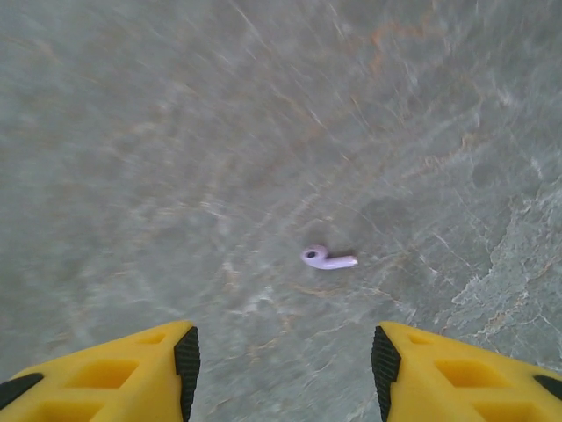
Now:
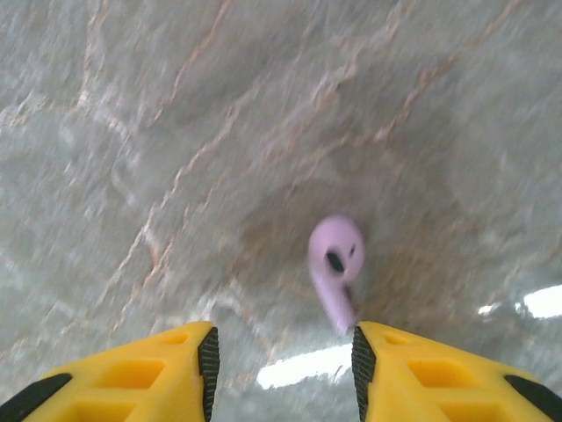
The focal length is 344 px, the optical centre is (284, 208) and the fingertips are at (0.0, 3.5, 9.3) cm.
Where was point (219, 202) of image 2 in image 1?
[263, 248]
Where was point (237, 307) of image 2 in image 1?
[269, 299]
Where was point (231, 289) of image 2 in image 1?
[266, 290]
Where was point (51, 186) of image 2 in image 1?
[180, 244]
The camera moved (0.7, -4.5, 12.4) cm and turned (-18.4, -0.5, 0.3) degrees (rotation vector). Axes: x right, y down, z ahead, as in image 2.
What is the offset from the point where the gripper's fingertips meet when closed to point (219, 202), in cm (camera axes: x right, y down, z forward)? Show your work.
Same point in image 1: (263, 248)
Lens distortion: small
With the camera's turn undone = (263, 248) rotated by (18.4, 0.5, -0.3) degrees = (266, 136)
Disparity in y = 136 - 202 = -66 px
Pixels from centre = 136 - 208 = -72 px
Depth = (focal length · move down - pixels from centre · move ahead) / disparity = (344 · (-4.5) - (-72) · 12.4) / (-66) = (-1548 - (-892.8)) / (-66) = -655.2 / (-66) = 9.9 cm
Right of the camera = (x - centre x) · depth / focal length = (219 - 284) · 9.9 / 344 = -1.9 cm
Down from the camera = (y - centre y) · depth / focal length = (202 - 208) · 9.9 / 344 = -0.2 cm
From the fingertips = (right, down, depth) - fingertips = (-1.9, -0.2, 9.9) - (0.0, 3.5, 9.3) = (-1.9, -3.7, 0.6) cm
Between the fingers? no
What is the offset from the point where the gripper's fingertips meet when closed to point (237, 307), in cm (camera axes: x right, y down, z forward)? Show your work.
Same point in image 1: (269, 299)
Lens distortion: small
With the camera's turn undone = (269, 299) rotated by (18.4, 0.5, -0.3) degrees = (273, 187)
Disparity in y = 187 - 307 = -120 px
Pixels from centre = 187 - 208 = -21 px
Depth = (focal length · move down - pixels from centre · move ahead) / disparity = (344 · (-4.5) - (-21) · 12.4) / (-120) = (-1548 - (-260.4)) / (-120) = -1287.6 / (-120) = 10.7 cm
Right of the camera = (x - centre x) · depth / focal length = (237 - 284) · 10.7 / 344 = -1.5 cm
Down from the camera = (y - centre y) · depth / focal length = (307 - 208) · 10.7 / 344 = 3.1 cm
From the fingertips = (right, down, depth) - fingertips = (-1.5, 3.1, 10.7) - (0.0, 3.5, 9.3) = (-1.5, -0.4, 1.4) cm
Between the fingers? maybe
